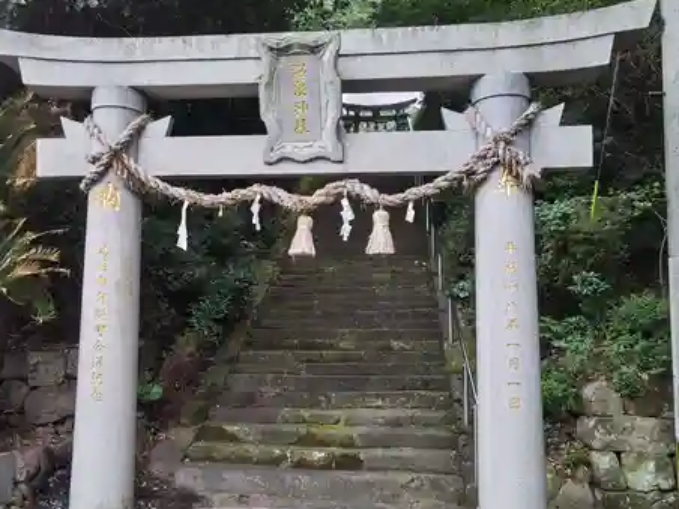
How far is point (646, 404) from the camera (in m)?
6.18
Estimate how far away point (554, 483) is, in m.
6.10
